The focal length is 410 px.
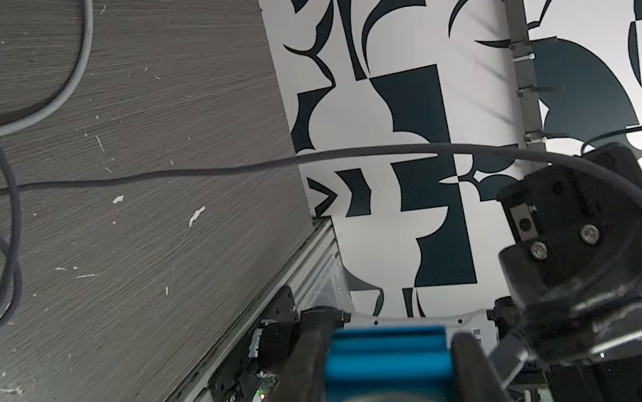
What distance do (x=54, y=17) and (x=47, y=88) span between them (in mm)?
67

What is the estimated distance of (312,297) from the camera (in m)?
0.825

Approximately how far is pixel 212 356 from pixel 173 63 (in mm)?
357

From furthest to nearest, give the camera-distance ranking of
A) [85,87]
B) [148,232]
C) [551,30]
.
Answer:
[551,30] > [148,232] > [85,87]

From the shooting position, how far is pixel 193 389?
21.70 inches

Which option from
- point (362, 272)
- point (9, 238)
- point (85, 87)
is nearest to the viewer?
point (9, 238)

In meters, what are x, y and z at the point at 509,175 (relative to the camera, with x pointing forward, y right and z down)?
(0.746, 0.362, -0.045)

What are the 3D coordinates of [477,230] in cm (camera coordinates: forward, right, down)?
(81.1, 31.8, 5.3)

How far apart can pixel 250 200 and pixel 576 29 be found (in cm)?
60.1

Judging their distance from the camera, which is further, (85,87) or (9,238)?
(85,87)

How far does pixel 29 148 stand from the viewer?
0.397 meters

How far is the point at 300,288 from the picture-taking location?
2.580 feet

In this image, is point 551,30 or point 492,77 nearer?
point 551,30

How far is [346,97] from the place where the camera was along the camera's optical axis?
2.679 ft

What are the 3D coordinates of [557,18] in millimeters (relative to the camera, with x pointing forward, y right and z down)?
(615, 401, -286)

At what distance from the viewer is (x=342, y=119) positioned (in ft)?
2.749

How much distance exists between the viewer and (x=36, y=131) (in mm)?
402

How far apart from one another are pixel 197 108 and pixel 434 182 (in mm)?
465

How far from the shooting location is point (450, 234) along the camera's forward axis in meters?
0.837

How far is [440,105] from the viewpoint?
2.453ft

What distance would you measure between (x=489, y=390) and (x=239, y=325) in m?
0.588

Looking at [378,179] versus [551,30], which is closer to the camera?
[551,30]

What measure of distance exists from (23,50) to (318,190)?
600 mm
